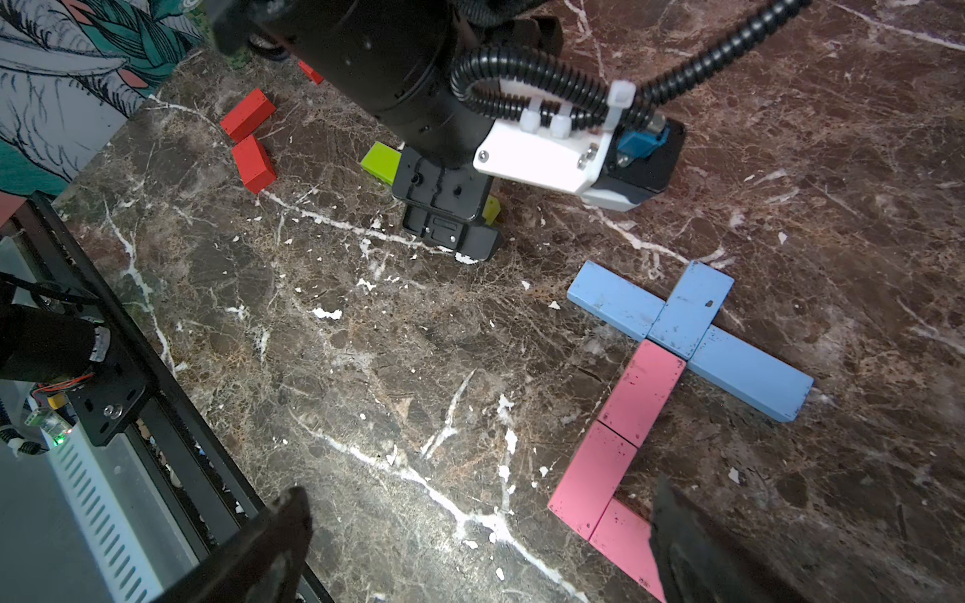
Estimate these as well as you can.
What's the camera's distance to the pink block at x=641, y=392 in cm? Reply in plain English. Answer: In camera coordinates, the pink block at x=641, y=392 has a depth of 21.9 cm.
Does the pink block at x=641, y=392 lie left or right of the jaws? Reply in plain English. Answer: For alignment with the pink block at x=641, y=392, the direction of travel is right.
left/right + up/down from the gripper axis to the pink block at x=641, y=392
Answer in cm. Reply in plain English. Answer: In gripper coordinates, pointing the fingers straight at the pink block at x=641, y=392 calls for a shift of 10.5 cm right and 5.5 cm down.
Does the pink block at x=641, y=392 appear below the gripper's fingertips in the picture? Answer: No.
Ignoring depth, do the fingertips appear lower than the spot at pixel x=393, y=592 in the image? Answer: No.
